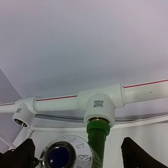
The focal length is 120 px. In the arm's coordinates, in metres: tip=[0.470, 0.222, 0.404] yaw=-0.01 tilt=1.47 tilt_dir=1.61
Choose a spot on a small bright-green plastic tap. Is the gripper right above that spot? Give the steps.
Small bright-green plastic tap: at (98, 139)
Spot straight below the gripper: (83, 147)
Offset right in the image ≈ 0.009 m
Offset up in the image ≈ 0.016 m
Image right, in the arm's axes = (cos(yaw), sin(yaw)) = (cos(-0.01), sin(-0.01)) = (1.000, -0.010)
Image up, in the arm's axes = (-sin(yaw), cos(yaw)) = (0.010, 1.000)
Move = offset right * image right + offset up * image up = 0.009 * (1.000, -0.010) + 0.016 * (0.010, 1.000) = (0.009, 0.016) m
Goal = tip + move = (0.470, 0.222) + (0.009, 0.016) = (0.479, 0.238) m
Distance to move = sqrt(0.009^2 + 0.016^2) = 0.018 m
Lined up (within 0.02 m)? 0.018 < 0.02, so yes
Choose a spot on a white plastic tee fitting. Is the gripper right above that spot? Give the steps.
White plastic tee fitting: at (100, 101)
Spot straight below the gripper: (83, 147)
Offset right in the image ≈ 0.021 m
Offset up in the image ≈ 0.057 m
Image right, in the arm's axes = (cos(yaw), sin(yaw)) = (cos(-0.01), sin(-0.01)) = (1.000, -0.010)
Image up, in the arm's axes = (-sin(yaw), cos(yaw)) = (0.010, 1.000)
Move = offset right * image right + offset up * image up = 0.021 * (1.000, -0.010) + 0.057 * (0.010, 1.000) = (0.022, 0.057) m
Goal = tip + move = (0.470, 0.222) + (0.022, 0.057) = (0.492, 0.279) m
Distance to move = sqrt(0.022^2 + 0.057^2) = 0.061 m
Lined up (within 0.02 m)? 0.061 >= 0.02, so no
